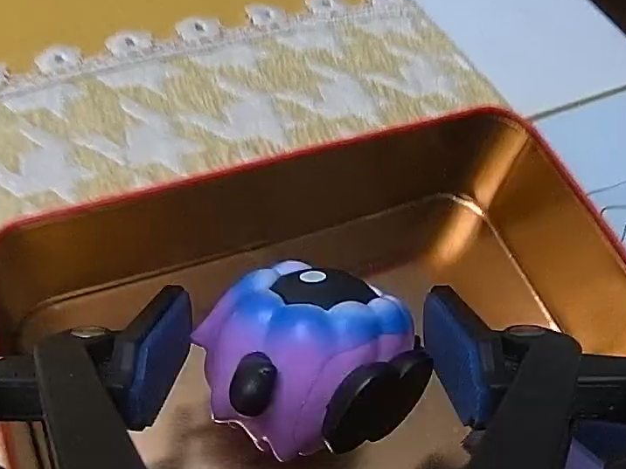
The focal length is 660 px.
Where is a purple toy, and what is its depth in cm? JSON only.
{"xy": [316, 359], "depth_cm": 12.1}
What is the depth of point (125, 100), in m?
0.280
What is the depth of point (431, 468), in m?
0.193
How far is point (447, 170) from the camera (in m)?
0.240
